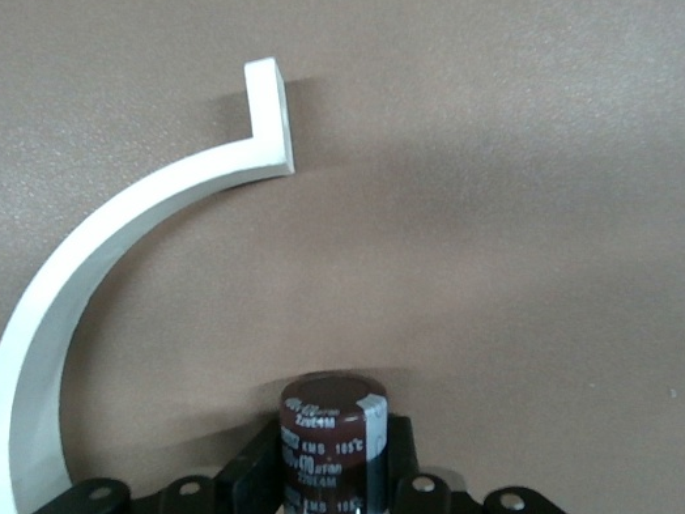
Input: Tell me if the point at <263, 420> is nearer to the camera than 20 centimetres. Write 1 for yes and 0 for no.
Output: 1
